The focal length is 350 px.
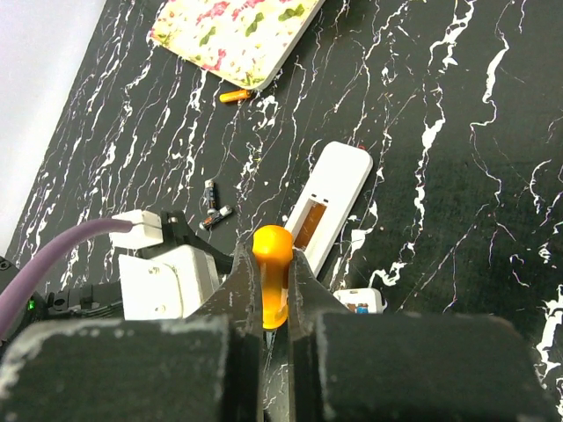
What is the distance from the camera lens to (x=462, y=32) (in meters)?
0.30

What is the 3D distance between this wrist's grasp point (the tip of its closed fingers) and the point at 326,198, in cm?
16.6

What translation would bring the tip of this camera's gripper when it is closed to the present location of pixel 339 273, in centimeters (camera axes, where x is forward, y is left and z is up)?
(15.6, -5.0, -3.3)

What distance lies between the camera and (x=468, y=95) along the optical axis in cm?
28.5

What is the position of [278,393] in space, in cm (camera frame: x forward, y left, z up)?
(30.6, 0.6, -16.0)

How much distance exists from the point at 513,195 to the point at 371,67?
18.0cm

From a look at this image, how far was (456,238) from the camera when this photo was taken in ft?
0.86

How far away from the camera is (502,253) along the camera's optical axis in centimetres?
24.5

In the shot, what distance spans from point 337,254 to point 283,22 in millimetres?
294

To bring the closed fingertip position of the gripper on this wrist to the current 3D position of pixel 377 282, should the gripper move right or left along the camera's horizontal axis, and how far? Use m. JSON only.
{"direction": "right", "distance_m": 0.079}

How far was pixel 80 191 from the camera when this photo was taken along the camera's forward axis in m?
0.57

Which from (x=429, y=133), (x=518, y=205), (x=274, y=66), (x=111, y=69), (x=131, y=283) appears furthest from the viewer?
(x=111, y=69)

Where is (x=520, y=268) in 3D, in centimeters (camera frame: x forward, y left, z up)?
(23.7, -16.4, -3.8)

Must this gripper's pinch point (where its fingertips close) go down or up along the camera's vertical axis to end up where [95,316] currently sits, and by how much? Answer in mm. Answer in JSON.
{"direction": "down", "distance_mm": 47}

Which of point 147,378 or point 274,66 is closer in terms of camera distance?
point 147,378

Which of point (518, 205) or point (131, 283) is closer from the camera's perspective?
point (131, 283)

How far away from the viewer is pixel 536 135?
0.25 metres

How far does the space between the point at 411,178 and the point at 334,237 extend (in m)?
0.08

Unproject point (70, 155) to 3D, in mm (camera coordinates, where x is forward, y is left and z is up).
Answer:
(625, 392, 109)

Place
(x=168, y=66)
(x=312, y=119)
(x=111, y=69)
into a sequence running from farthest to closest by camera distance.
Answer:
1. (x=111, y=69)
2. (x=168, y=66)
3. (x=312, y=119)

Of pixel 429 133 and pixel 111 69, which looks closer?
pixel 429 133

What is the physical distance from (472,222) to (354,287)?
0.11m

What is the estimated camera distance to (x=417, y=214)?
0.927 ft

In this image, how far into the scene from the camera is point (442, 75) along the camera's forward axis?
0.30m

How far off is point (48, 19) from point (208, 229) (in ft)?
2.01

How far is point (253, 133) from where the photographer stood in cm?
40.1

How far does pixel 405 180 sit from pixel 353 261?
3.26 inches
